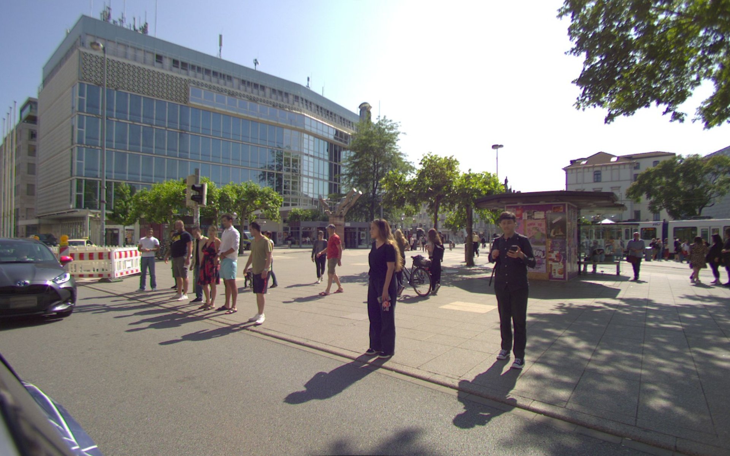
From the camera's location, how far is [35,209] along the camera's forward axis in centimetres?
6588

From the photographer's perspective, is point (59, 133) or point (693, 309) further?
point (59, 133)

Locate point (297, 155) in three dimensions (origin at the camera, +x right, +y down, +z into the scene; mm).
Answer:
(-11768, -13242, 72249)

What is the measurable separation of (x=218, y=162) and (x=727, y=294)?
208 feet

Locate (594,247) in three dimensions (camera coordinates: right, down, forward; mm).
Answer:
(9384, 805, 15156)

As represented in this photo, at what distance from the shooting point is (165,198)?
83.8 ft

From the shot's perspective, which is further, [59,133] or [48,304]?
[59,133]

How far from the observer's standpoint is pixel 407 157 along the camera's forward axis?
61418mm

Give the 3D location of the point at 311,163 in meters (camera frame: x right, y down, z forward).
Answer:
(-9.48, -12.28, 75.90)

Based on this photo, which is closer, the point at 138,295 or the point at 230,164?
the point at 138,295

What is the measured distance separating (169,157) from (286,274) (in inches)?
2007

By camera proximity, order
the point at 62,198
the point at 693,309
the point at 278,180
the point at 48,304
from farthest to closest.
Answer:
1. the point at 278,180
2. the point at 62,198
3. the point at 693,309
4. the point at 48,304

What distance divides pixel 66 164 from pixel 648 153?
104 m

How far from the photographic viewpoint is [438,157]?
15515 millimetres

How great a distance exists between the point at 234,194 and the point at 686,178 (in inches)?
2197

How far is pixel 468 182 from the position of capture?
15.6m

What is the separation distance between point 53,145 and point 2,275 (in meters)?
67.4

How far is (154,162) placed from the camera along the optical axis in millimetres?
56339

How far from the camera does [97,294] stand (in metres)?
10.5

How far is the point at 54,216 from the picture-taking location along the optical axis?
4922 cm

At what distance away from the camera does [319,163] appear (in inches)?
3047

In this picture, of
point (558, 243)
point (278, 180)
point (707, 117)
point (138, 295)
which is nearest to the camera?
point (138, 295)

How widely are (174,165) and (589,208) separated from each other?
5803 cm
